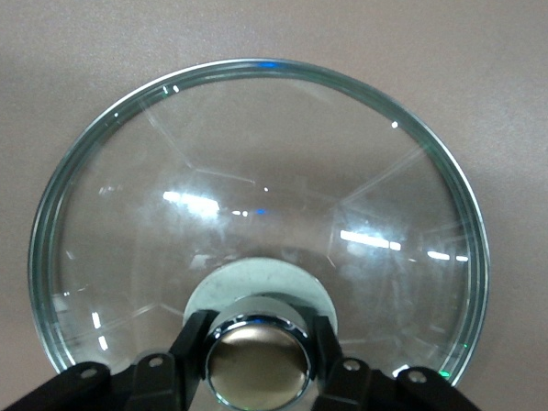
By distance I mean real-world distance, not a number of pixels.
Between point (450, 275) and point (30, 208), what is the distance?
0.23m

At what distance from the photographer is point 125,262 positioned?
0.19m

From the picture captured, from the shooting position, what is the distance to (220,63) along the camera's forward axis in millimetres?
171

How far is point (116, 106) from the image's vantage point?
0.18 m

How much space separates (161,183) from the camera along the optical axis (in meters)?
0.18

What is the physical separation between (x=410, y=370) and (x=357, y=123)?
0.11m

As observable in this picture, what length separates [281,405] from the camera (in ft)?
0.44

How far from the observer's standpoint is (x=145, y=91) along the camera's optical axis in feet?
0.57

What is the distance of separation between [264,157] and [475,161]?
108mm

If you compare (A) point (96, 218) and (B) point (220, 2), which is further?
(A) point (96, 218)

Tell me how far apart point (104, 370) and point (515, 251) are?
0.20m

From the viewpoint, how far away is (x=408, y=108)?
0.17 meters

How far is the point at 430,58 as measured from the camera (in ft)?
0.56

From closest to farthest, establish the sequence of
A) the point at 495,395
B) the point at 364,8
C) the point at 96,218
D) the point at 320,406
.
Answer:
the point at 320,406 → the point at 364,8 → the point at 96,218 → the point at 495,395

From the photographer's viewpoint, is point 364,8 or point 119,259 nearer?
point 364,8

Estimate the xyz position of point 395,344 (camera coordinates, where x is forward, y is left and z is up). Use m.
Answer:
(0.197, -0.068, -0.078)

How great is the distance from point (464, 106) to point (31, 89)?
0.699 feet

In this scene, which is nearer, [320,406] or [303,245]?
[320,406]

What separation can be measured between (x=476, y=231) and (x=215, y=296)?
13.5cm

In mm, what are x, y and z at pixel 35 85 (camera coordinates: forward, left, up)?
(176, 116, 58)

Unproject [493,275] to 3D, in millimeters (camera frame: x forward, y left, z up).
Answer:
(193, -122, -39)

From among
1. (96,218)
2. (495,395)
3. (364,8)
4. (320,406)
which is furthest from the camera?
(495,395)

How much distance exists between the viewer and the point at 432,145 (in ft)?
0.57
